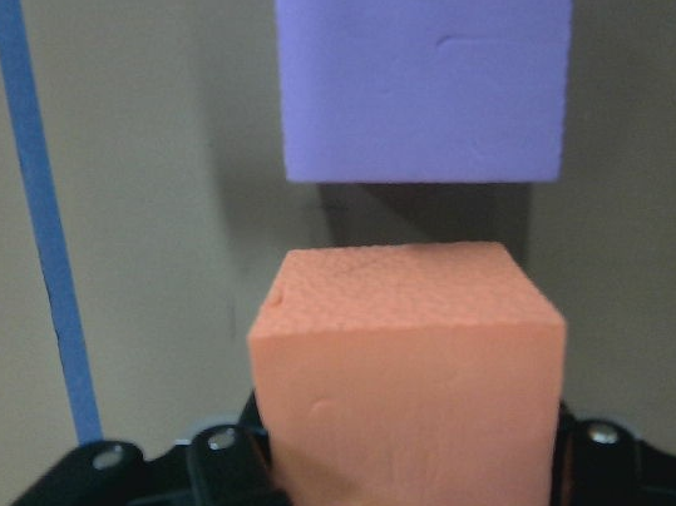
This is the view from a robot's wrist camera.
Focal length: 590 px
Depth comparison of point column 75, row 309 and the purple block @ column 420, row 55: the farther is point column 75, row 309.
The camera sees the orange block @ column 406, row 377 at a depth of 111 millimeters.
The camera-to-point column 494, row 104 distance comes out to 122 millimeters.
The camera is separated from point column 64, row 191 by 196 millimeters.
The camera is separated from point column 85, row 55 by 183 millimeters.
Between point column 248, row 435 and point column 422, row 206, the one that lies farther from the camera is point column 422, row 206.
